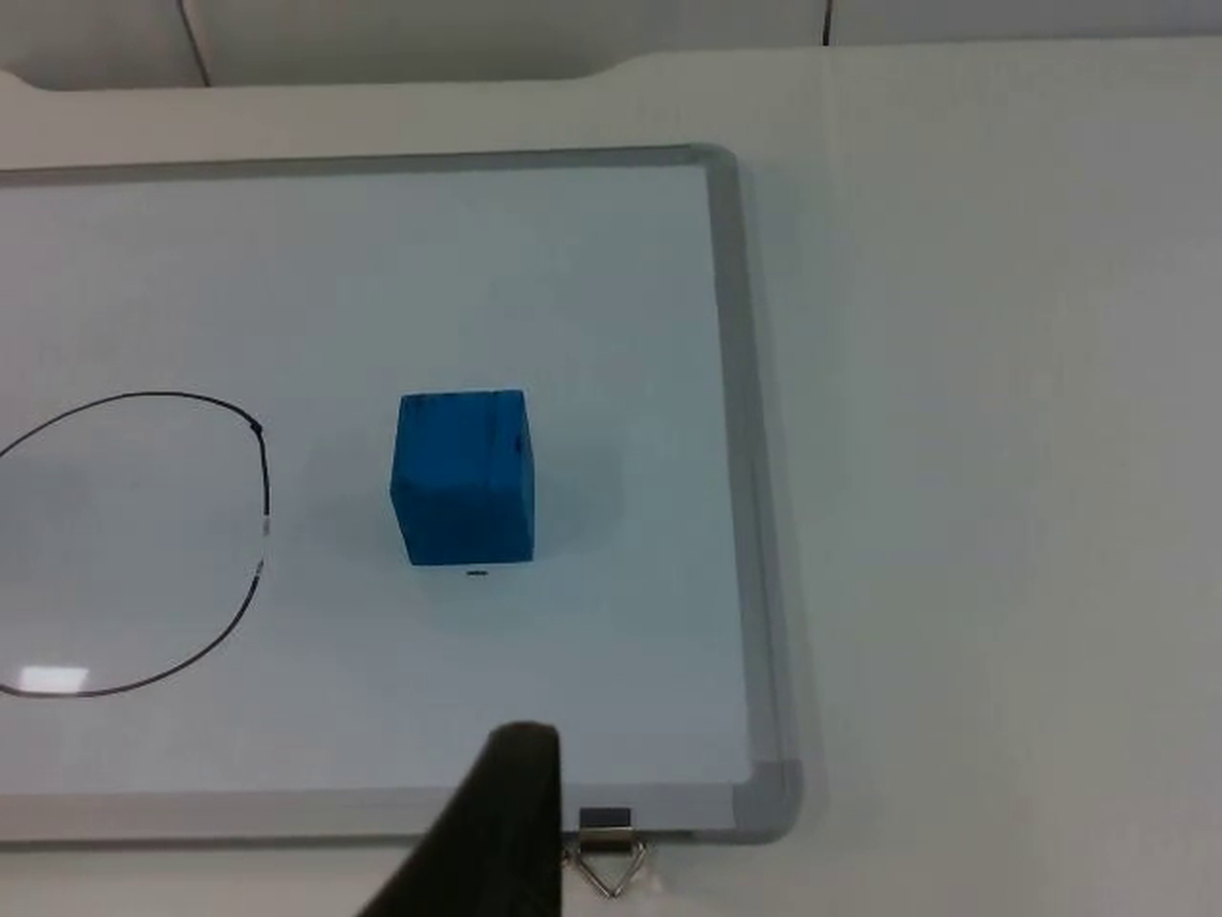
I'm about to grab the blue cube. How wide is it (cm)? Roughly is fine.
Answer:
5cm
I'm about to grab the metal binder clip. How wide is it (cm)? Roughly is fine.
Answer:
2cm
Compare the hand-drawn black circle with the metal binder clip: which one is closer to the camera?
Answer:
the metal binder clip
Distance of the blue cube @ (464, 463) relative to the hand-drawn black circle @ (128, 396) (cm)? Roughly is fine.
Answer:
20cm
